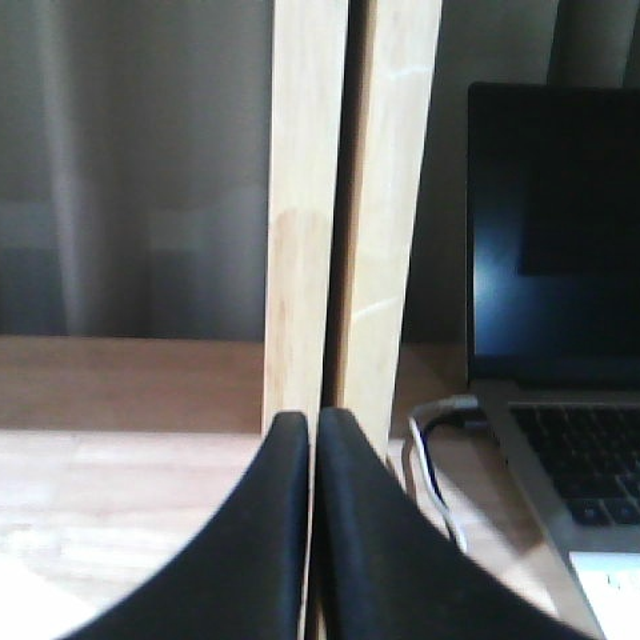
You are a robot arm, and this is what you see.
left or right the laptop at (606, 334) ... Right
axial distance tip to the laptop at (606, 334) ... 12.5 in
